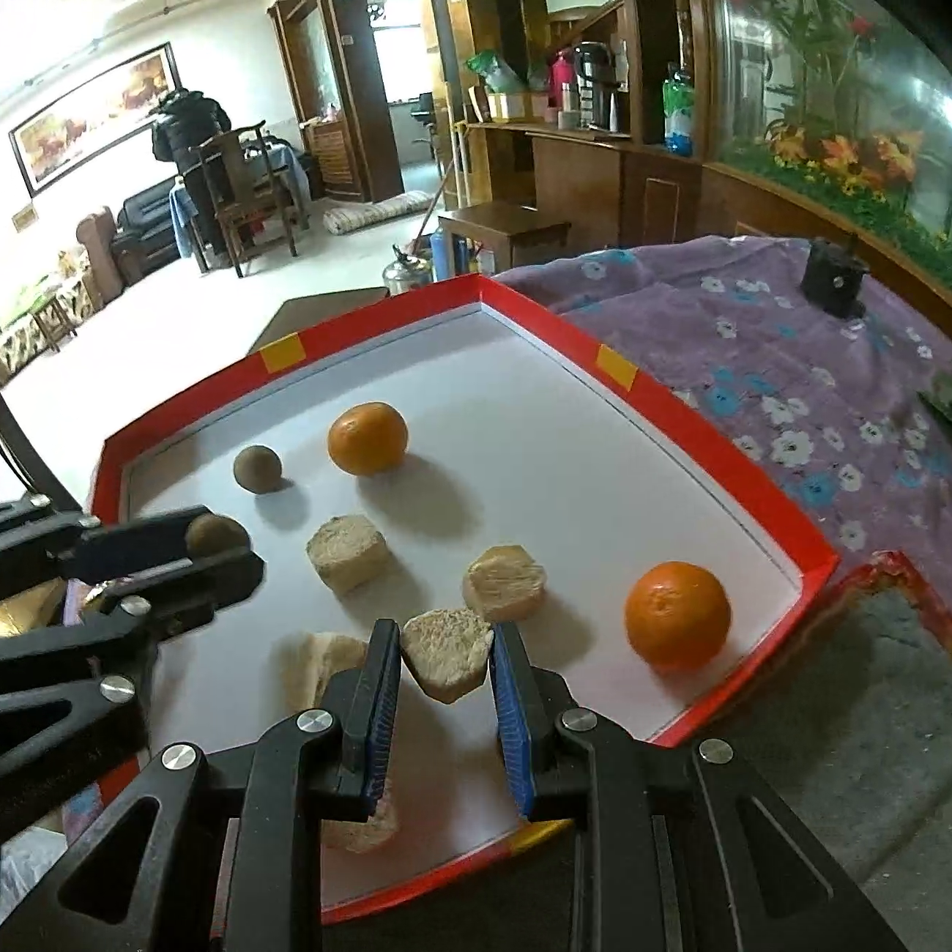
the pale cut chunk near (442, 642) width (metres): 0.024
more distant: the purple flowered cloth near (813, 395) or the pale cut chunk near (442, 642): purple flowered cloth
